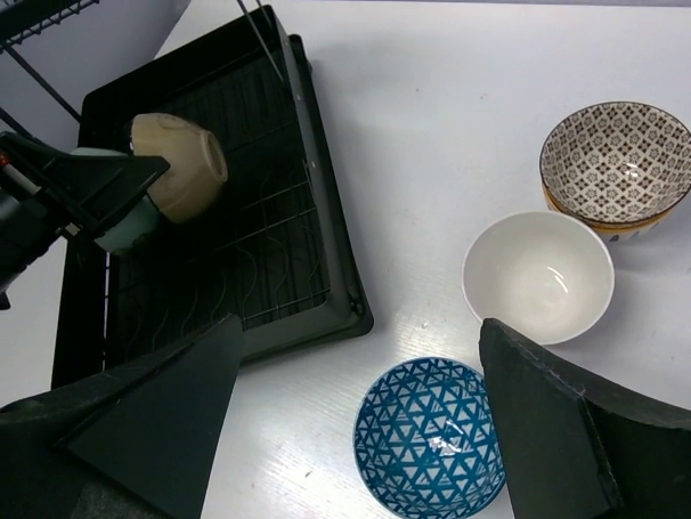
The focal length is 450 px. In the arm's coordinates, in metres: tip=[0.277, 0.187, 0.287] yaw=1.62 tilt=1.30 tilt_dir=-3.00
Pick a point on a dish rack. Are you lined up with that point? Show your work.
Dish rack: pixel (267, 259)
Where the gripper would land, going straight down: (468, 410)
Error right in the image ≈ -0.203 m
Error up in the image ≈ 0.164 m
Image right, in the arm's axes = (cos(yaw), sin(yaw)) = (cos(1.62), sin(1.62)) = (-0.049, 0.999)
Image up, in the arm's axes = (-sin(yaw), cos(yaw)) = (-0.999, -0.049)
Move = error right × image right + error up × image up = -0.203 × (-0.049, 0.999) + 0.164 × (-0.999, -0.049) = (-0.154, -0.211) m
New position = tip + move = (0.277, 0.187) + (-0.154, -0.211) = (0.123, -0.024) m
Length of the move = √((-0.154)² + (-0.211)²) = 0.261 m
Lined up (within 0.02 m)? 0.261 ≥ 0.02, so no
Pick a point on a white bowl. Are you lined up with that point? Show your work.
White bowl: pixel (538, 268)
Where the gripper would land, going straight down: (468, 410)
Error right in the image ≈ 0.071 m
Error up in the image ≈ 0.123 m
Image right, in the arm's axes = (cos(yaw), sin(yaw)) = (cos(1.62), sin(1.62)) = (-0.049, 0.999)
Image up, in the arm's axes = (-sin(yaw), cos(yaw)) = (-0.999, -0.049)
Move = error right × image right + error up × image up = 0.071 × (-0.049, 0.999) + 0.123 × (-0.999, -0.049) = (-0.126, 0.065) m
New position = tip + move = (0.277, 0.187) + (-0.126, 0.065) = (0.151, 0.252) m
Length of the move = √((-0.126)² + 0.065²) = 0.142 m
Lined up (within 0.02 m)? 0.142 ≥ 0.02, so no
